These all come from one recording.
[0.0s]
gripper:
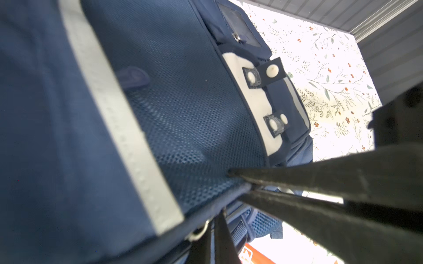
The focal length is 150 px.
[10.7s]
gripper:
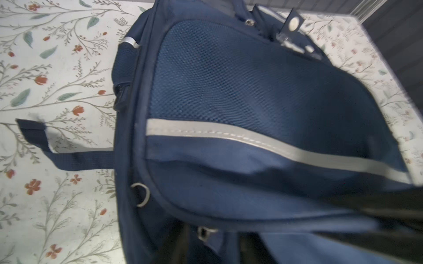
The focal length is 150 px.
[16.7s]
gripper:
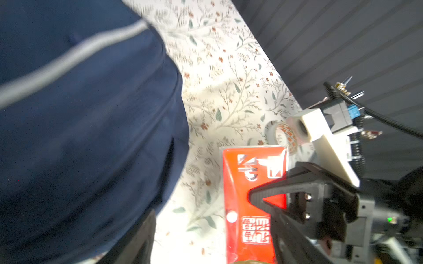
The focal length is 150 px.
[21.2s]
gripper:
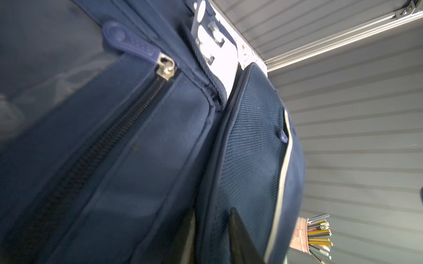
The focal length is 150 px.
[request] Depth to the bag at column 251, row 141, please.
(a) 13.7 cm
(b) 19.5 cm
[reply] a
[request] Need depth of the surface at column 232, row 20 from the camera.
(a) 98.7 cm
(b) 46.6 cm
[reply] b
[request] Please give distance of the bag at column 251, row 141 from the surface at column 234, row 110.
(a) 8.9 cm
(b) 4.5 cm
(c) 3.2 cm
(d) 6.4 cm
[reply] c
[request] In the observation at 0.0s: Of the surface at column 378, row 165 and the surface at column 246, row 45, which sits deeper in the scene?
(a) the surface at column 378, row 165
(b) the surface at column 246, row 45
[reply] b
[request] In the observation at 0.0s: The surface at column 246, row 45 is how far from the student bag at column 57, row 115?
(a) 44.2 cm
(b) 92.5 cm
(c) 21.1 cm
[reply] c
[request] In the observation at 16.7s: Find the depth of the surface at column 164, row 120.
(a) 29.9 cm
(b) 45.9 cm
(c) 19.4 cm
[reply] c
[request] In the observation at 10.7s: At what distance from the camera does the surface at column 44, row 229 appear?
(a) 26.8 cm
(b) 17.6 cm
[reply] b
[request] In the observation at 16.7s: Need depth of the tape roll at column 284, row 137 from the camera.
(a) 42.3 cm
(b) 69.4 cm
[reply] a
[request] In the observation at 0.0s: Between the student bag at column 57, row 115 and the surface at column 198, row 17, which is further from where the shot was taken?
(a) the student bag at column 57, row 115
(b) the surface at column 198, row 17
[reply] b
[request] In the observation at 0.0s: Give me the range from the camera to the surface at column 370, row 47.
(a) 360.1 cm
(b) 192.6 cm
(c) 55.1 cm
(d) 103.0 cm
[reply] c
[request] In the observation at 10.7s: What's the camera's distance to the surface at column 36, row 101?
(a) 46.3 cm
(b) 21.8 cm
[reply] b
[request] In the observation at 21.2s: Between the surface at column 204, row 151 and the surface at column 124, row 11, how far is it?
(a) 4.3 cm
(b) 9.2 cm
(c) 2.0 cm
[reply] b
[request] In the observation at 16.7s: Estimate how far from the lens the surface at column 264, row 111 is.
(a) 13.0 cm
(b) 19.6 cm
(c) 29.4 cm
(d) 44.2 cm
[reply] d
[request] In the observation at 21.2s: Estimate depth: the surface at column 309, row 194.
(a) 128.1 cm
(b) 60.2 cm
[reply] b
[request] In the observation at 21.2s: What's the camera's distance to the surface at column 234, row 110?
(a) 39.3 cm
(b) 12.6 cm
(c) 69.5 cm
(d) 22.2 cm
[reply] b
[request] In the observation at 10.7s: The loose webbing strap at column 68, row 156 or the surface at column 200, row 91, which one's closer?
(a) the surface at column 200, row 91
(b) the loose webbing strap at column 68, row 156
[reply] a
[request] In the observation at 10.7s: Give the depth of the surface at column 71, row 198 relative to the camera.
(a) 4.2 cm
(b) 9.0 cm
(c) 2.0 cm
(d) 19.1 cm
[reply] d
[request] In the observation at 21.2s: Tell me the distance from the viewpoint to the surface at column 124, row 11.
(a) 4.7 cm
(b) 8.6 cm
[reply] b
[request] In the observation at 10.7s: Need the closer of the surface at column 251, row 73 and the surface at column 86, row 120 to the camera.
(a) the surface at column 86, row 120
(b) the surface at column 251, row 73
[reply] b
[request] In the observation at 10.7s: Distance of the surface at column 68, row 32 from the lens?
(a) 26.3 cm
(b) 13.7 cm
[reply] a
